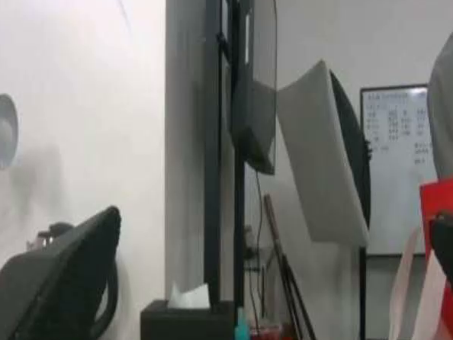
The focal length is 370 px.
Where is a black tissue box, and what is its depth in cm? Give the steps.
Location: (180, 338)
Edges: (140, 334), (233, 334)
Span in pixels = 233 - 140 = 93 px
Actual span ≈ 20.2 cm
Distance from the camera = focal length * actual span / span in pixels = 370 * 20.2 / 93 = 80.4 cm
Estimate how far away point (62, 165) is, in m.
0.961
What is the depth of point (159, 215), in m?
0.926
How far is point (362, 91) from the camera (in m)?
2.724
